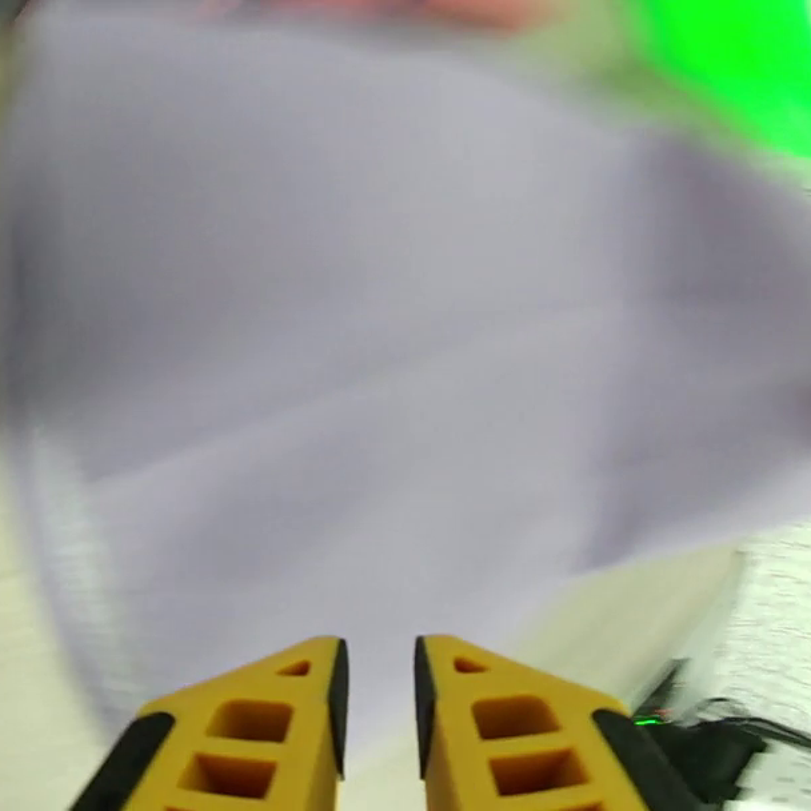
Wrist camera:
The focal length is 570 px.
approach-axis distance from the fingertips to the lavender cloth at pixel column 387, row 342: 10 cm.
